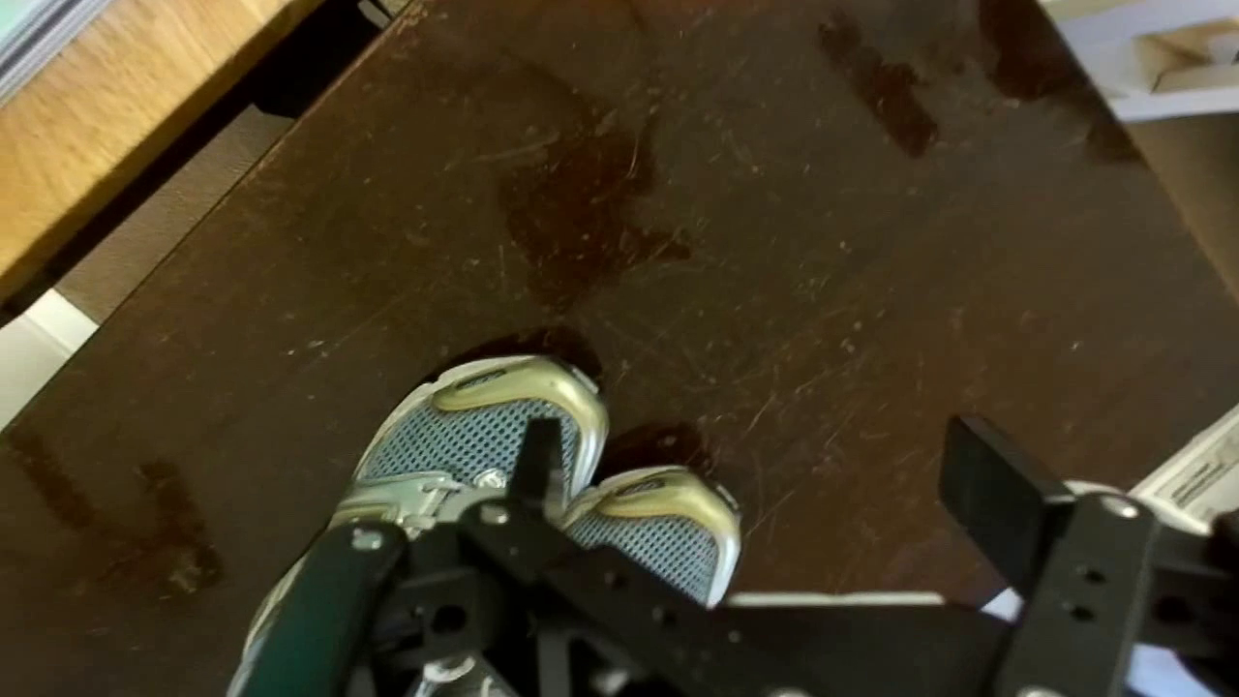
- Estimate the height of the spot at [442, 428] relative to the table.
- Around 56mm
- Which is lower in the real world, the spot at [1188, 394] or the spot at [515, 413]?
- The spot at [1188, 394]
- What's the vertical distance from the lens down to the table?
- Around 383mm
